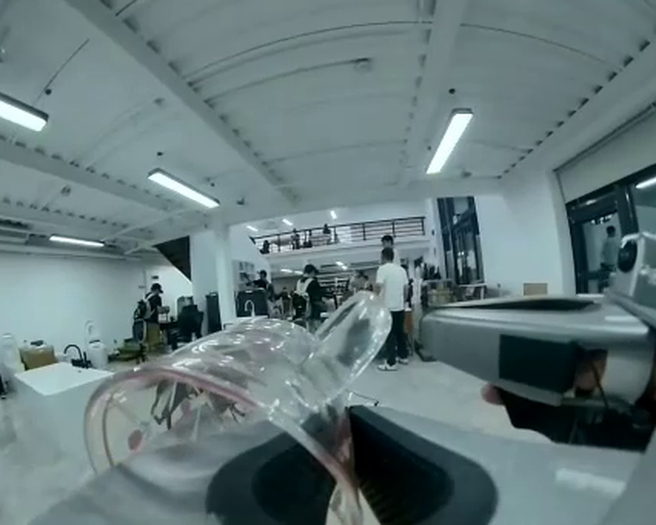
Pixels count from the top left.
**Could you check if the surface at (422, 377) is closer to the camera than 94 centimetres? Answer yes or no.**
no

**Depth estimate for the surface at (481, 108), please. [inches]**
72.8

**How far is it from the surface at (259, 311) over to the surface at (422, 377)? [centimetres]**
296.0

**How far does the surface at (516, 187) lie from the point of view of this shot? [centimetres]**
290.6

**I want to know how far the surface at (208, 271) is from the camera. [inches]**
174.1

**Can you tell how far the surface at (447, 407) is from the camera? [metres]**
1.659

